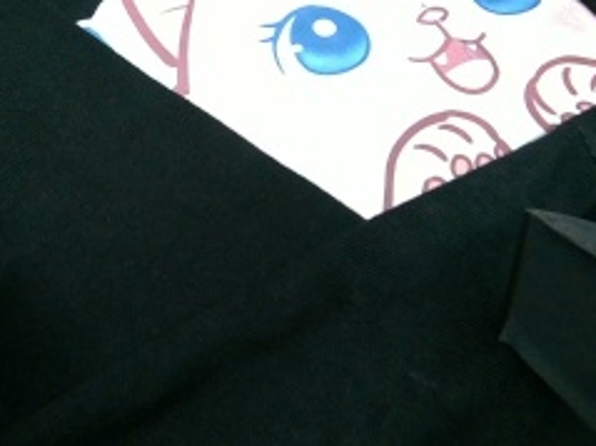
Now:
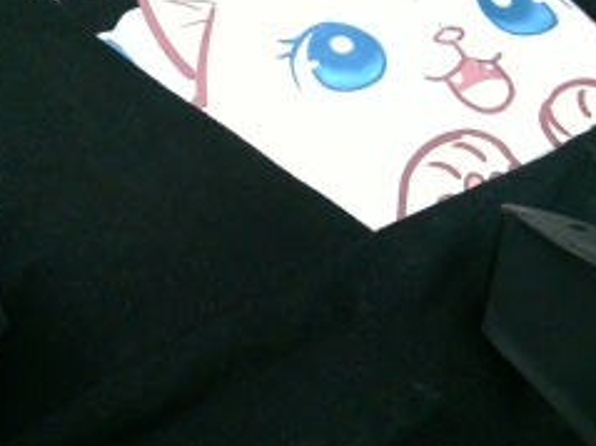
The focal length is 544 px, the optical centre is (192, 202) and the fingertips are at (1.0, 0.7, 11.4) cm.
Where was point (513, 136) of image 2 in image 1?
[499, 117]
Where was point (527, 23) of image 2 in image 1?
[510, 2]
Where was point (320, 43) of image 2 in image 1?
[302, 27]
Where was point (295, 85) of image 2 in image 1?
[278, 70]
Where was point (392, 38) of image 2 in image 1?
[375, 20]
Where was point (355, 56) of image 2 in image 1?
[338, 38]
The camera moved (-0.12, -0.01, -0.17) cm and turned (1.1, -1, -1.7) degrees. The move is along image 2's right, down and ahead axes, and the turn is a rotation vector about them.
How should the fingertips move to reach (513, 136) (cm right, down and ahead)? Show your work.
Same point in image 1: (499, 117)
Lens distortion: small
With the camera's turn undone = (499, 117) rotated by (-1.1, 1, 1.7) degrees = (513, 136)
Disparity in x = 513 - 513 = 0 px, too small to triangulate
Depth by eye ≈ 11.6 cm
Right of the camera = (x - centre x) · depth / focal length = (513 - 192) · 11.6 / 544 = 6.8 cm
Down from the camera = (y - centre y) · depth / focal length = (136 - 202) · 11.6 / 544 = -1.4 cm
From the fingertips = (right, down, depth) - fingertips = (6.8, -1.4, 11.6) - (1.0, 0.7, 11.4) = (5.8, -2.1, 0.2) cm
Is that point where the fingertips would close? no
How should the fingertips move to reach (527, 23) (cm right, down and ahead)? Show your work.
Same point in image 1: (510, 2)
Lens distortion: small
With the camera's turn undone = (510, 2) rotated by (-1.1, 1, 1.7) degrees = (526, 21)
Disparity in y = 21 - 23 = -2 px, too small to triangulate
Depth by eye ≈ 13.2 cm
Right of the camera = (x - centre x) · depth / focal length = (527 - 192) · 13.2 / 544 = 8.1 cm
Down from the camera = (y - centre y) · depth / focal length = (23 - 202) · 13.2 / 544 = -4.3 cm
From the fingertips = (right, down, depth) - fingertips = (8.1, -4.3, 13.2) - (1.0, 0.7, 11.4) = (7.1, -5.0, 1.8) cm
Is that point where the fingertips would close? no
